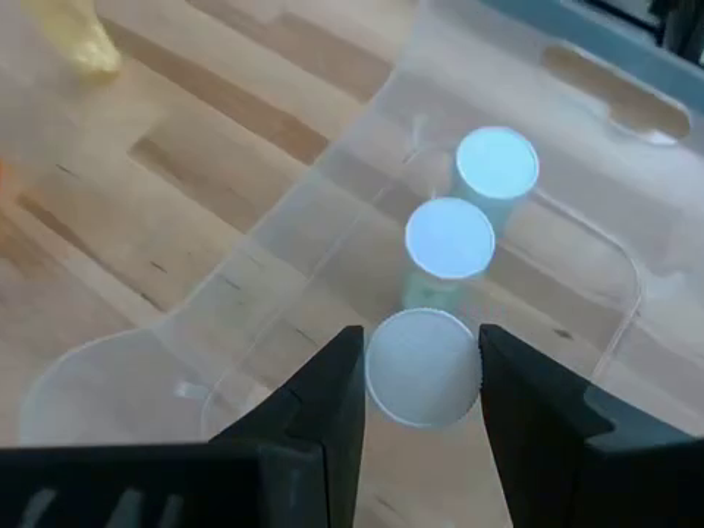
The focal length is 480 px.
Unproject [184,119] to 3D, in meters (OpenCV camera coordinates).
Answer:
(-0.080, -0.069, 0.232)

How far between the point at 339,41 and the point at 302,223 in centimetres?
10.5

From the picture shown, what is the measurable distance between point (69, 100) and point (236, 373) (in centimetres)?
15.9

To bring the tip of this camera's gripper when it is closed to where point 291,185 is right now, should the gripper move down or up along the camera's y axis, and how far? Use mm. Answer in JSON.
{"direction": "up", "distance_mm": 55}

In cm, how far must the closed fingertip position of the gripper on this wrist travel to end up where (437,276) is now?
3.0

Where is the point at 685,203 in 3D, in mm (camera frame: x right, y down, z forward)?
(160, -29, 215)

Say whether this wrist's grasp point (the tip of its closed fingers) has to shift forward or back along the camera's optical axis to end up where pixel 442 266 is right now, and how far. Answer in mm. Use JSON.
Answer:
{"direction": "forward", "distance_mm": 26}

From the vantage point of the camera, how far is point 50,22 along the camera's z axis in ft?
0.743

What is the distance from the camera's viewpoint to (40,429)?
0.187m

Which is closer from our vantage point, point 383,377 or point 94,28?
point 383,377

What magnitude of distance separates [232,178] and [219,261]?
0.133ft

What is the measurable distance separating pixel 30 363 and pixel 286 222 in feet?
0.379

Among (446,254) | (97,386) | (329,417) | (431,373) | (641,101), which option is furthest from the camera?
(641,101)

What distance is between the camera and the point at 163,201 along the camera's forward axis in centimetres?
21.8

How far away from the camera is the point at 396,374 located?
0.096 metres

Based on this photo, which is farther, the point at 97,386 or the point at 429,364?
the point at 97,386

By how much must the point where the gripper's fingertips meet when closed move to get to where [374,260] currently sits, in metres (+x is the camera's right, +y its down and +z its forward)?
(-0.008, -0.020, 0.100)

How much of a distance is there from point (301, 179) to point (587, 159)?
0.454ft

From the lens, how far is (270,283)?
206 millimetres

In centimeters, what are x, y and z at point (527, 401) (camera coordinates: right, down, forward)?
(2.8, 2.2, 7.3)

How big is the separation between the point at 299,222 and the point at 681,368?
0.575ft

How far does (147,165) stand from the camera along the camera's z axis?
0.224 metres

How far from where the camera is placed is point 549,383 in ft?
0.238

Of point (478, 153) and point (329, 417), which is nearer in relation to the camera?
point (329, 417)

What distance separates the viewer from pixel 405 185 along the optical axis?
0.720ft

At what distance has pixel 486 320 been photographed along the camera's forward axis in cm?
19.8

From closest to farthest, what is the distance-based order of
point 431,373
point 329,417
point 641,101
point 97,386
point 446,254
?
point 329,417, point 431,373, point 446,254, point 97,386, point 641,101
